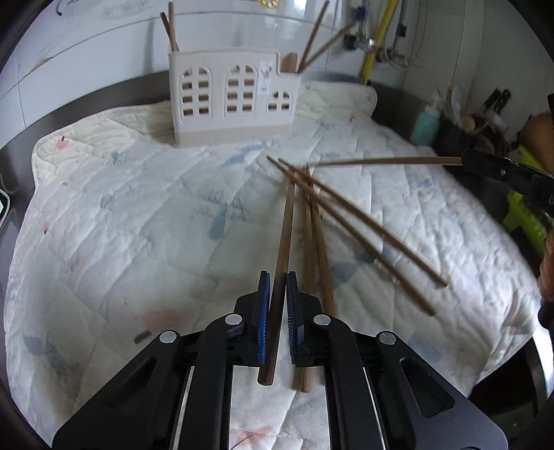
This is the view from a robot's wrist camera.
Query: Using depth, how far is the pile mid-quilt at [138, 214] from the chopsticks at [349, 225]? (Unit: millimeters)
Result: 205 mm
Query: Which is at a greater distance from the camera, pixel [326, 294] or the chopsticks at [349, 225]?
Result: The chopsticks at [349, 225]
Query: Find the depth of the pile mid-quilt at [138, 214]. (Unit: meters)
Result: 0.177 m
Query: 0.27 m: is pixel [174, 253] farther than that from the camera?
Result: No
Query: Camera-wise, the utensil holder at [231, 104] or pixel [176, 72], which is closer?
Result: Pixel [176, 72]
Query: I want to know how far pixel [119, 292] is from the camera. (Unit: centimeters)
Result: 12.1 cm
